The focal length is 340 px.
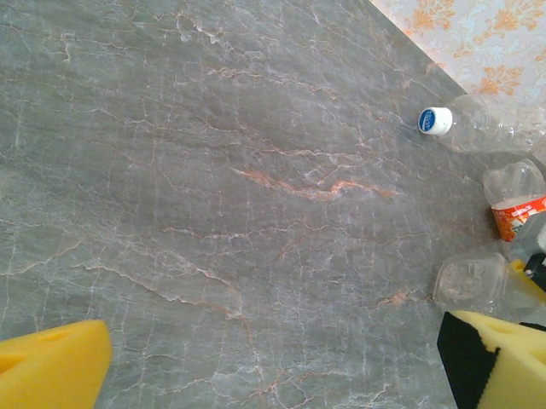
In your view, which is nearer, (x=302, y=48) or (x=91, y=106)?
(x=91, y=106)

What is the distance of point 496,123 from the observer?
14.57 inches

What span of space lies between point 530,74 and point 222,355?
516 mm

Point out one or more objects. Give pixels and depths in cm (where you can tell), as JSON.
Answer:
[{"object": "white-capped bottle", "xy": [478, 123], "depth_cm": 36.8}, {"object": "crumpled clear bottle", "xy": [473, 286]}, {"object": "cut-off orange-label bottle", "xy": [516, 204], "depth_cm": 37.4}]

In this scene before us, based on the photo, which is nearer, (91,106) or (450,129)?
(91,106)

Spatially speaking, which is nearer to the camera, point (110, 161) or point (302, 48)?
point (110, 161)

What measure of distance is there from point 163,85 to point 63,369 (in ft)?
0.679

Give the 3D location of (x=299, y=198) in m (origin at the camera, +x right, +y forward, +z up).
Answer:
(0.024, 0.273, 0.006)

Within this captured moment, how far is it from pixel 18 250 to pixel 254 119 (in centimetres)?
18.1

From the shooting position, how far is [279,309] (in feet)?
0.777

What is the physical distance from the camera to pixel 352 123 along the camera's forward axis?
1.094ft

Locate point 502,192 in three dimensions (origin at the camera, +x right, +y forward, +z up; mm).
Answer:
(270, 383, 14)

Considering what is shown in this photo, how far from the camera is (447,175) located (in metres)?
0.392

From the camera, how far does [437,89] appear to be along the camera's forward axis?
438 mm

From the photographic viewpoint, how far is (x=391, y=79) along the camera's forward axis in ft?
1.280

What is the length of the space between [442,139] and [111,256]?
0.374 m

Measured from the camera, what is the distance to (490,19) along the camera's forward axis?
1.316 feet

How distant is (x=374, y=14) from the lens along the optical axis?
0.412m
